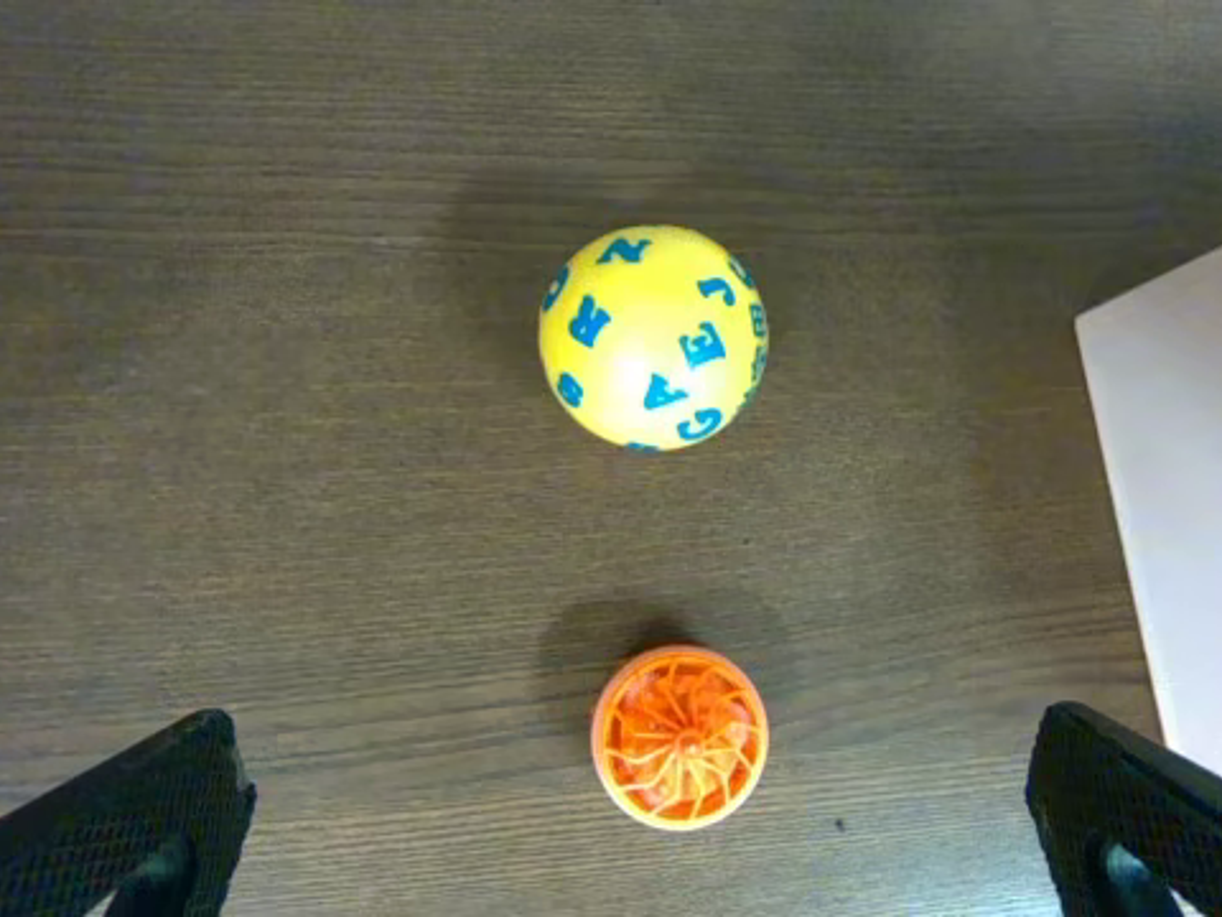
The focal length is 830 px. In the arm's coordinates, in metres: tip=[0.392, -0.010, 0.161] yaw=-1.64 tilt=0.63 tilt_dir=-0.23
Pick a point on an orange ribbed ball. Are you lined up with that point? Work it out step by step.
Orange ribbed ball: at (681, 737)
Spot straight below the gripper: (581, 656)
Error right in the picture ~ 0.027 m
Error up in the picture ~ -0.020 m
Picture right, in the arm's axes = (cos(yaw), sin(yaw)) = (cos(-1.64), sin(-1.64)) = (-0.069, -0.998)
Picture up, in the arm's axes = (-sin(yaw), cos(yaw)) = (0.998, -0.069)
Move = error right * picture right + error up * picture up = 0.027 * (-0.069, -0.998) + (-0.020) * (0.998, -0.069) = (-0.022, -0.026) m
Goal = tip + move = (0.392, -0.010) + (-0.022, -0.026) = (0.370, -0.036) m
Length of the move = sqrt((-0.022)**2 + (-0.026)**2) = 0.034 m
Lined up (within 0.02 m)? 0.034 >= 0.02, so no
